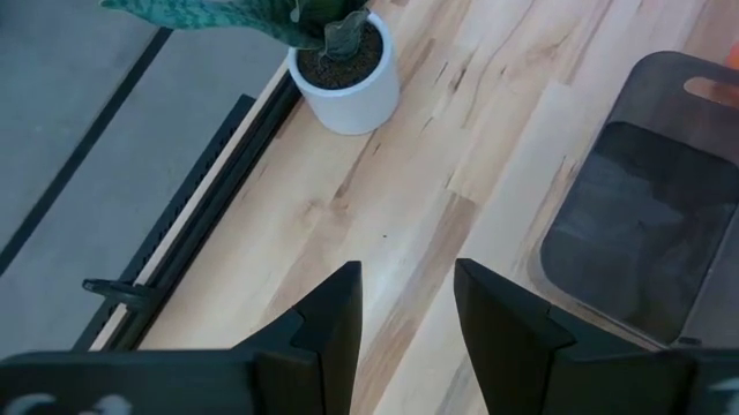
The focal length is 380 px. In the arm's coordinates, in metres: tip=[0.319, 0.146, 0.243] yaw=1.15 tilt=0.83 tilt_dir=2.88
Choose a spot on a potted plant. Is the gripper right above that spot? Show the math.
Potted plant: at (335, 34)
Spot straight below the gripper: (433, 358)
Error right in the image: about -0.047 m
Error up in the image: about 0.191 m
Image right, in the arm's axes = (cos(yaw), sin(yaw)) = (cos(1.15), sin(1.15)) = (0.408, 0.913)
Image up, in the arm's axes = (-sin(yaw), cos(yaw)) = (-0.913, 0.408)
Move = error right * image right + error up * image up = -0.047 * (0.408, 0.913) + 0.191 * (-0.913, 0.408) = (-0.194, 0.035) m
New position = tip + move = (0.319, 0.146) + (-0.194, 0.035) = (0.125, 0.181) m
Distance to move = sqrt((-0.194)^2 + 0.035^2) = 0.197 m
Lined up (within 0.02 m)? 0.197 >= 0.02, so no
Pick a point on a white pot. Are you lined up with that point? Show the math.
White pot: at (352, 110)
Spot straight below the gripper: (433, 358)
Error right in the image: about -0.056 m
Error up in the image: about 0.207 m
Image right, in the arm's axes = (cos(yaw), sin(yaw)) = (cos(1.15), sin(1.15)) = (0.408, 0.913)
Image up, in the arm's axes = (-sin(yaw), cos(yaw)) = (-0.913, 0.408)
Move = error right * image right + error up * image up = -0.056 * (0.408, 0.913) + 0.207 * (-0.913, 0.408) = (-0.212, 0.033) m
New position = tip + move = (0.319, 0.146) + (-0.212, 0.033) = (0.107, 0.179) m
Distance to move = sqrt((-0.212)^2 + 0.033^2) = 0.215 m
Lined up (within 0.02 m)? 0.215 >= 0.02, so no
